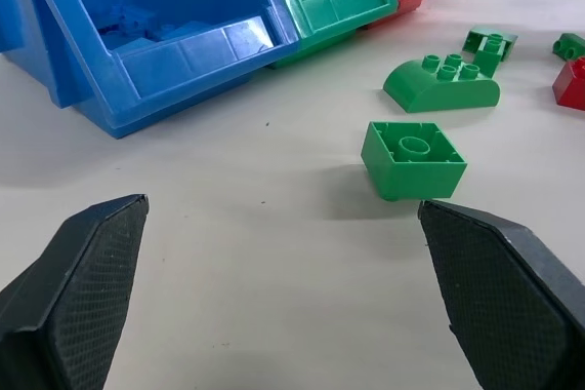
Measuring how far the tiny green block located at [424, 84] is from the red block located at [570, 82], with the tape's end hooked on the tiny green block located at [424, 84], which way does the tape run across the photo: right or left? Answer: Right.
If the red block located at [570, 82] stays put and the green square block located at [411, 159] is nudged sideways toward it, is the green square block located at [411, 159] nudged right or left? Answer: Right.
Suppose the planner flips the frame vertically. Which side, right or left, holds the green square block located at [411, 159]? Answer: Right.
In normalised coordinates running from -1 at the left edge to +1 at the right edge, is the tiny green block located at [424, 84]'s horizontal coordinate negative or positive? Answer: Positive.
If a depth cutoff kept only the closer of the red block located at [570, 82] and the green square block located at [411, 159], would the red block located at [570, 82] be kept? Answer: No.
